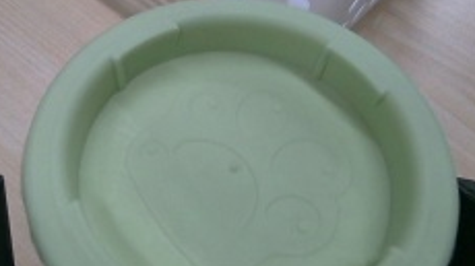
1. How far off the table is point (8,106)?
It's 0.0 cm up.
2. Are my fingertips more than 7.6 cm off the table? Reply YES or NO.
NO
